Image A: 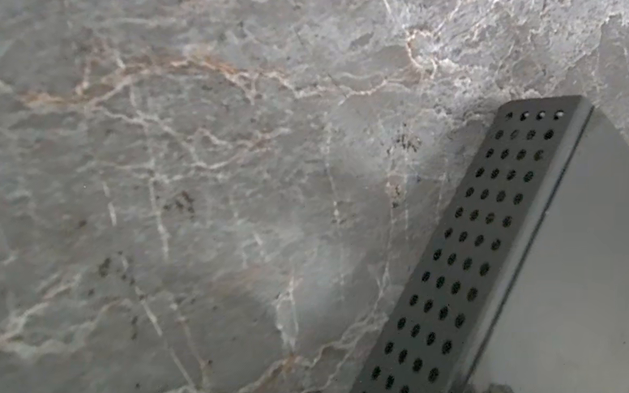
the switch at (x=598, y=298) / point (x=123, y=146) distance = 9.4 centimetres
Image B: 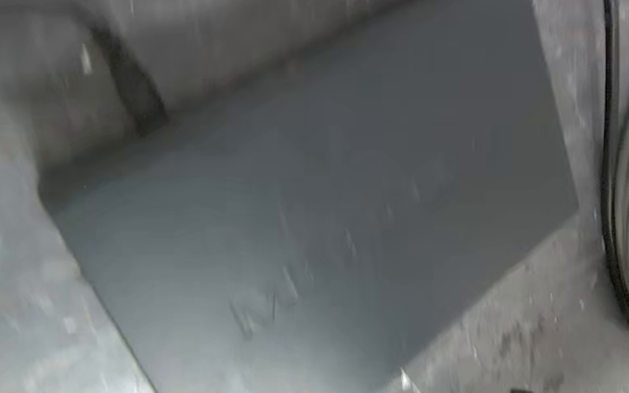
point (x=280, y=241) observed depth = 16.1 centimetres
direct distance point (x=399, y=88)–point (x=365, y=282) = 5.8 centimetres
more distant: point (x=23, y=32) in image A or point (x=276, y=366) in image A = point (x=276, y=366) in image A
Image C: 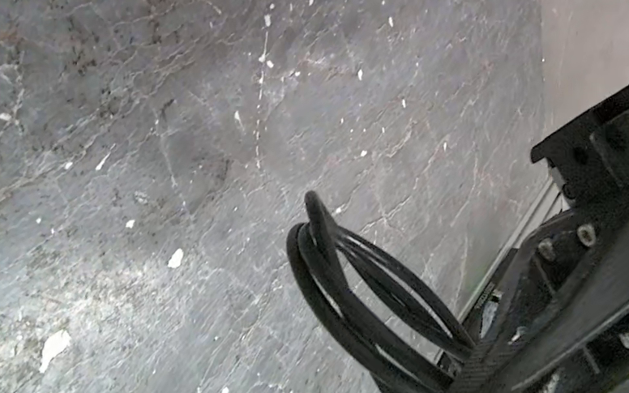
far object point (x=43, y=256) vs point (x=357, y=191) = point (x=357, y=191)
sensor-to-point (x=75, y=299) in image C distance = 21.9 centimetres
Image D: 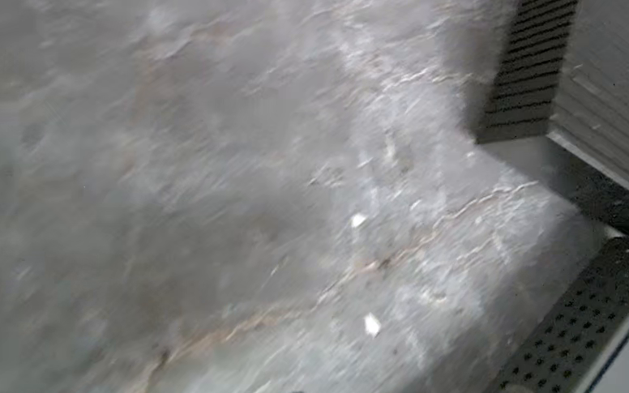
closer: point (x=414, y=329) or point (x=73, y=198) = point (x=73, y=198)
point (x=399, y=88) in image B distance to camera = 16.6 centimetres
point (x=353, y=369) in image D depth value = 13.8 centimetres
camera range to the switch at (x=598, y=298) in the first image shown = 10.8 centimetres
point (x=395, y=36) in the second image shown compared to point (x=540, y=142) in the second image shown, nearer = point (x=395, y=36) in the second image shown
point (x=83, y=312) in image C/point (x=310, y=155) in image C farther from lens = point (x=310, y=155) in image C
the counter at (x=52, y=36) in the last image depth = 11.5 centimetres
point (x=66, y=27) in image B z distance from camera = 15.0 centimetres
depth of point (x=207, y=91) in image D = 12.5 centimetres
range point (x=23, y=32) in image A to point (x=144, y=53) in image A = 1.7 centimetres
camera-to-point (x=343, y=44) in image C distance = 32.2 centimetres
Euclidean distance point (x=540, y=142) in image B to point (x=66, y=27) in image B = 16.0 centimetres
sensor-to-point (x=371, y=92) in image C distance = 35.1 centimetres
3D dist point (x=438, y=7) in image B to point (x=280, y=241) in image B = 8.4 centimetres
